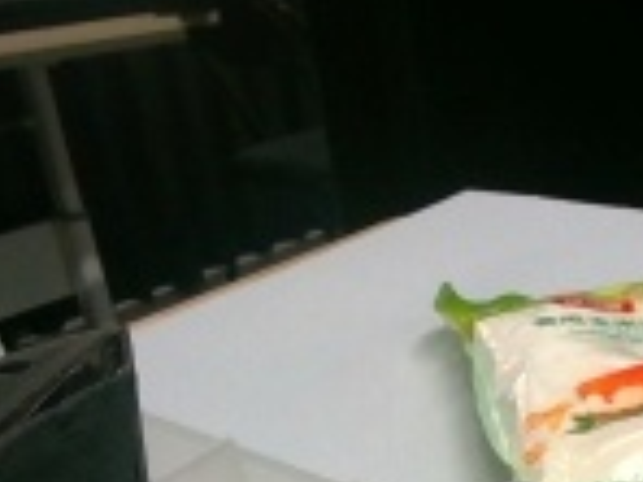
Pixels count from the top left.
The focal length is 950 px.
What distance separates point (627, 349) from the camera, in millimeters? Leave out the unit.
365
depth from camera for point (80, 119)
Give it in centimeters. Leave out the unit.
240.5
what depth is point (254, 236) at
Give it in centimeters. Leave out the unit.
274.8
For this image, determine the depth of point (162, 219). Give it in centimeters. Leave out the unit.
258.2
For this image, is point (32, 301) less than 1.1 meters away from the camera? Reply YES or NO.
NO
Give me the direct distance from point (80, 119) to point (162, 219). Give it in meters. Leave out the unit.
0.325
